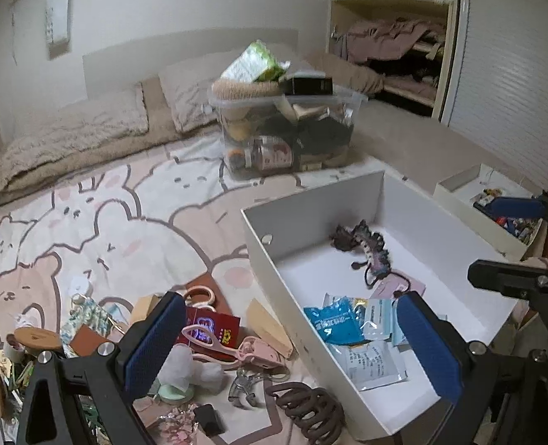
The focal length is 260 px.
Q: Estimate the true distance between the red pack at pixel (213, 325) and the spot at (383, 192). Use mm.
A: Approx. 354 millimeters
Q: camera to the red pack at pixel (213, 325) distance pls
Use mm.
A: Approx. 286 millimeters
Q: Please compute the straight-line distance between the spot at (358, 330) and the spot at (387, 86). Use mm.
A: Approx. 1289 millimeters
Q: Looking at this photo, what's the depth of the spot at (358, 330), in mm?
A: Approx. 290 millimeters
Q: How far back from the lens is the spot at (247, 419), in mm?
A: Approx. 225 millimeters
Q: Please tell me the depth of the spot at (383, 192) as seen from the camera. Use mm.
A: Approx. 428 millimeters
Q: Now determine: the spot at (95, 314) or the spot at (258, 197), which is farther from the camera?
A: The spot at (258, 197)
